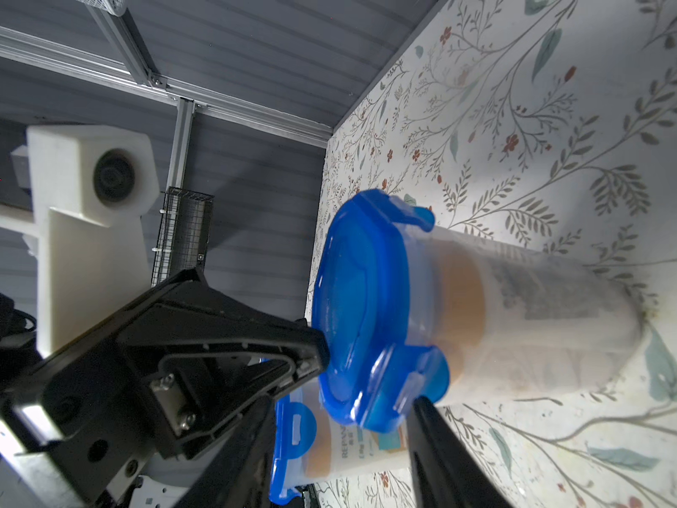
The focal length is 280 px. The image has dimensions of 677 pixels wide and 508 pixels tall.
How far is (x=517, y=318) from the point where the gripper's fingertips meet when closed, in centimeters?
7.0

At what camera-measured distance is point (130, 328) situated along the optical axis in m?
0.111

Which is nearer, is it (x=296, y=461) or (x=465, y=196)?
(x=296, y=461)

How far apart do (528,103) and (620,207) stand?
10.5 cm

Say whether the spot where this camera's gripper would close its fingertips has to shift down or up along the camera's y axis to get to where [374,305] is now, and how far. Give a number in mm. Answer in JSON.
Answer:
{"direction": "up", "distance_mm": 34}

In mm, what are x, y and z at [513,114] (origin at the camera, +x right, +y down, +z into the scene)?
(143, -106, 226)

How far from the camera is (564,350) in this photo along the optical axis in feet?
0.389

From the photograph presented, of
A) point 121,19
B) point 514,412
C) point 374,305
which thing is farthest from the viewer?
point 121,19

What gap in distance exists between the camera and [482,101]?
0.260 m

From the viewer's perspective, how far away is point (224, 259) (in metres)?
0.778

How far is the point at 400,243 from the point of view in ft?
0.296

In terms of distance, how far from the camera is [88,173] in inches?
3.83

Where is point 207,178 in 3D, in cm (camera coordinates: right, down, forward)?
(-34.2, -18.4, 75.3)

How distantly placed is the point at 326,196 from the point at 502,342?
0.671m

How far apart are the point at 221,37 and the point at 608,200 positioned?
0.621 metres

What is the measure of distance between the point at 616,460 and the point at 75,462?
237 millimetres

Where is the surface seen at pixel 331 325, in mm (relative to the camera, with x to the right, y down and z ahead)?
(-3, 28, 120)

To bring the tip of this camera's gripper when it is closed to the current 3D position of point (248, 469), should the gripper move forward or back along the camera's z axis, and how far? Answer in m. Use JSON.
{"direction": "back", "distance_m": 0.021}

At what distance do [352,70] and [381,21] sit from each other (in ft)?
0.409

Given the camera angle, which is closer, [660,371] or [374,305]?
[374,305]

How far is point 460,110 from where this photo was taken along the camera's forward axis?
28.7 cm

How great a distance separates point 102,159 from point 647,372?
0.823 ft

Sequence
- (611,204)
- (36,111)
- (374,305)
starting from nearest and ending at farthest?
(374,305)
(611,204)
(36,111)

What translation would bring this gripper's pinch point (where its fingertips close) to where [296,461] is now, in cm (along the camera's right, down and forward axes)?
(-3.3, 9.1, 11.3)

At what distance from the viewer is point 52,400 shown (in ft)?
0.295

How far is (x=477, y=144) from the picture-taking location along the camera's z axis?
259 millimetres
